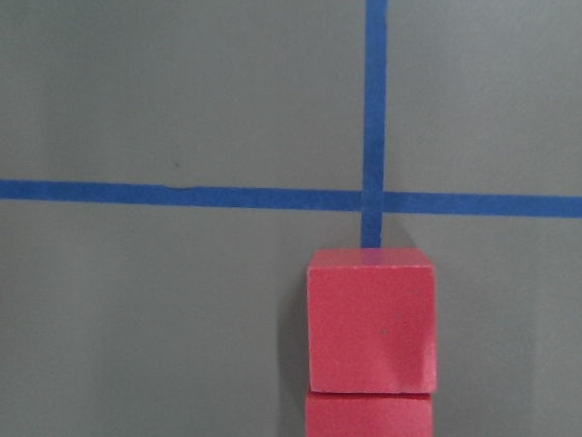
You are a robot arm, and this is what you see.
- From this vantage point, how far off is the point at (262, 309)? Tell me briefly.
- 24.3 centimeters or so.
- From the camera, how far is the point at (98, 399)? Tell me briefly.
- It's about 25.9 centimeters away.
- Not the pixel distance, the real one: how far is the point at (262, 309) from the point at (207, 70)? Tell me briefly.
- Estimated: 12.1 centimeters.
